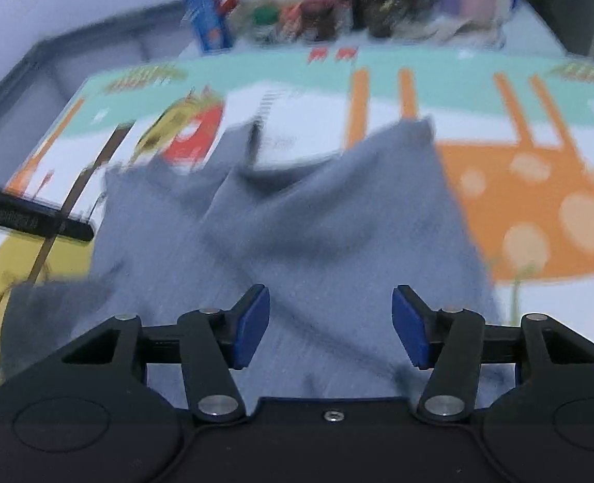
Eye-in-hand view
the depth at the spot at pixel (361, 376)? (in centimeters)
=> roughly 26.7 centimeters
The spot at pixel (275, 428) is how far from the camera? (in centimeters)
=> roughly 5.3 centimeters
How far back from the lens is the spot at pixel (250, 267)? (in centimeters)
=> roughly 30.0 centimeters
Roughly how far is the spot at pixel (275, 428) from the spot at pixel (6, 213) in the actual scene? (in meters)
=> roughly 0.260 meters
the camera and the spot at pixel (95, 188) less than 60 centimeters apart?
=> yep
